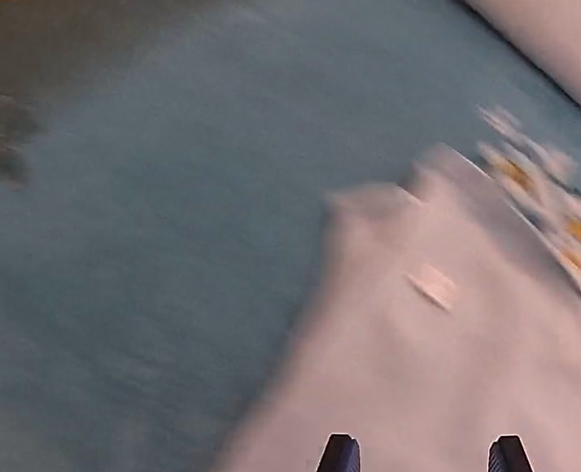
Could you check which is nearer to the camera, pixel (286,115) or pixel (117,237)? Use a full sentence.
Comparing pixel (286,115) with pixel (117,237), the nearer to the camera is pixel (117,237).
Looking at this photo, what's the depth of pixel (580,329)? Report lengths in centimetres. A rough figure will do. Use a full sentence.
In this image, the depth of pixel (580,329) is roughly 28 centimeters.
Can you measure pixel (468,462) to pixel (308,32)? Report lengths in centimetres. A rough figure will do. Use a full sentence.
A straight line from pixel (468,462) to pixel (308,32) would be 30 centimeters long.
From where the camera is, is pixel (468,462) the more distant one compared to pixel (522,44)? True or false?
False.
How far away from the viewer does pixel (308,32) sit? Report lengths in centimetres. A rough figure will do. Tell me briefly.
The z-distance from the camera to pixel (308,32) is 35 centimeters.
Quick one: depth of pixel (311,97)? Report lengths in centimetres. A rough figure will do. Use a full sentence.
The distance from the camera to pixel (311,97) comes out to 32 centimeters.
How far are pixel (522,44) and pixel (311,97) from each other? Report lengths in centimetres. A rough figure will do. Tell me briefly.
The 3D distance between pixel (522,44) and pixel (311,97) comes to 22 centimeters.
